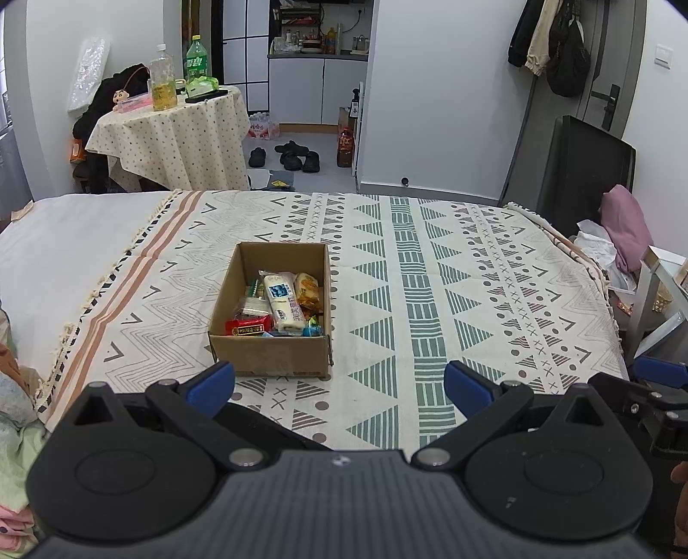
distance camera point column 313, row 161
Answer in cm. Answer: 196
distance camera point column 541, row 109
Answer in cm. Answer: 124
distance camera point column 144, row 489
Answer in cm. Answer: 4
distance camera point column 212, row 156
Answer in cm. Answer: 92
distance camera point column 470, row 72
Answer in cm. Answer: 128
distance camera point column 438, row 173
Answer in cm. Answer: 171
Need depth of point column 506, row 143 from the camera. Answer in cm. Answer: 154
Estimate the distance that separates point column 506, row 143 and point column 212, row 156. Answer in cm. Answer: 156
